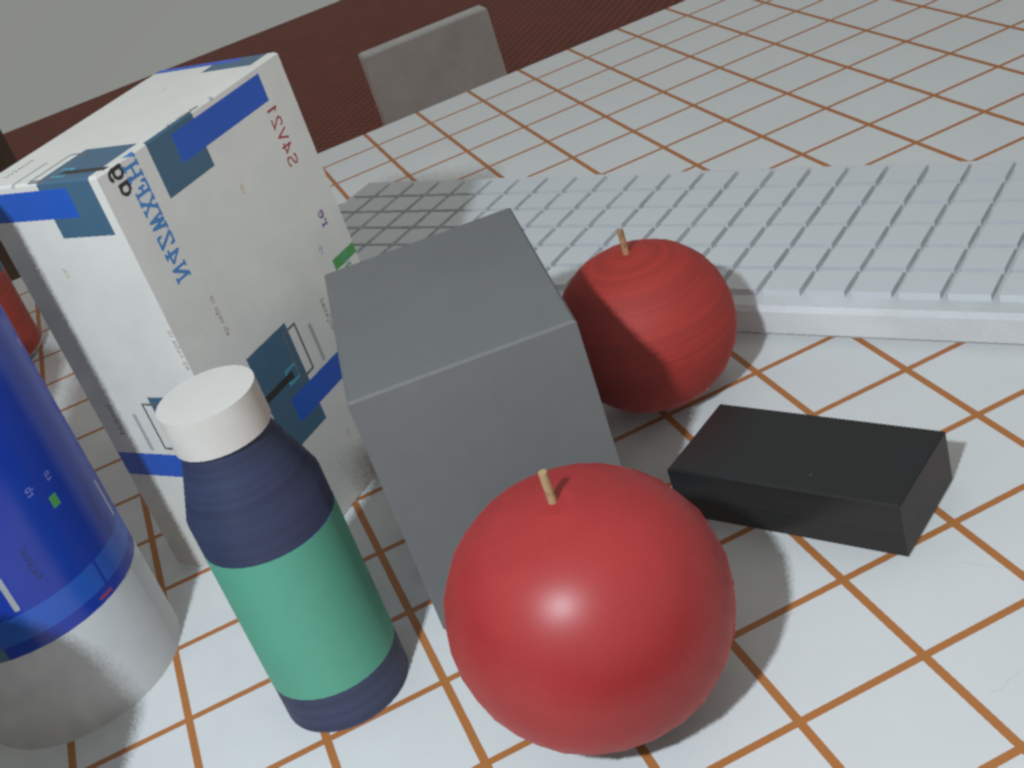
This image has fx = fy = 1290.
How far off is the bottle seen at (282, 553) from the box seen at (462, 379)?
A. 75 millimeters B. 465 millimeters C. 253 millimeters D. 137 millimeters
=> A.
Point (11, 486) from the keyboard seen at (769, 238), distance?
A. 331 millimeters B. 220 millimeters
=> A.
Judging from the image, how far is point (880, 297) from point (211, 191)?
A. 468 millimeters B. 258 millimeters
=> B.
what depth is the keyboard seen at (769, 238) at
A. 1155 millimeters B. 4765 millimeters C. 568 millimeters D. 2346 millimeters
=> C.
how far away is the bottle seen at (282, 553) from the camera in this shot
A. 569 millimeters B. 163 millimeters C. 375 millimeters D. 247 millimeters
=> C.
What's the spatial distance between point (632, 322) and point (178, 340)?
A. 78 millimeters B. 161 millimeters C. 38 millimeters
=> B.
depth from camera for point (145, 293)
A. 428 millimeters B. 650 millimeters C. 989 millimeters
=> A.
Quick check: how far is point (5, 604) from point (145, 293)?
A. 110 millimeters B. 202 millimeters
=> A.
